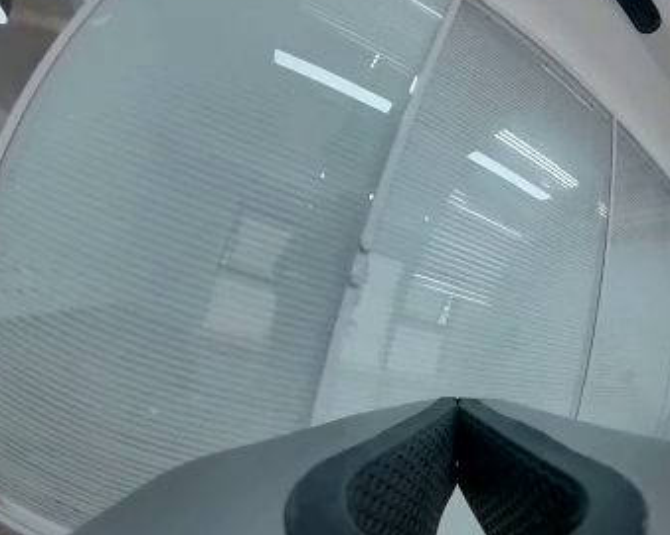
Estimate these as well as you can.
distant one of the spot at pixel x=253, y=330, the spot at pixel x=633, y=305 = The spot at pixel x=633, y=305.
measured distance the spot at pixel x=566, y=358 to the spot at pixel x=441, y=257 = 28.3 inches.
closer to viewer the spot at pixel x=232, y=131 vs the spot at pixel x=566, y=358 = The spot at pixel x=232, y=131.
the spot at pixel x=372, y=68 depth value = 33.4 inches.
the spot at pixel x=441, y=257 depth estimate = 34.3 inches.
depth of the spot at pixel x=412, y=395 = 33.4 inches.
